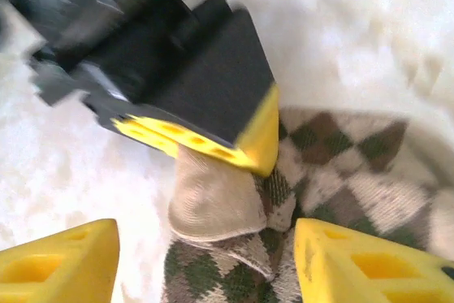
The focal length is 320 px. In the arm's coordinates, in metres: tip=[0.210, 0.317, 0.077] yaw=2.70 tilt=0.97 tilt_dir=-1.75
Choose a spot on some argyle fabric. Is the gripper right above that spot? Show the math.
Argyle fabric: at (337, 156)
Spot straight below the gripper: (236, 245)
Gap right in the image ≈ 0.043 m
Gap up in the image ≈ 0.042 m
Image right, in the arm's axes = (cos(yaw), sin(yaw)) = (cos(2.70), sin(2.70)) = (-0.904, 0.427)
Image up, in the arm's axes = (-sin(yaw), cos(yaw)) = (-0.427, -0.904)
Move = gap right × image right + gap up × image up = 0.043 × (-0.904, 0.427) + 0.042 × (-0.427, -0.904) = (-0.057, -0.020) m
Target = tip + move = (0.210, 0.317) + (-0.057, -0.020) = (0.153, 0.297) m
Length of the move = √((-0.057)² + (-0.020)²) = 0.060 m
Lined up (within 0.02 m)? 0.060 ≥ 0.02, so no
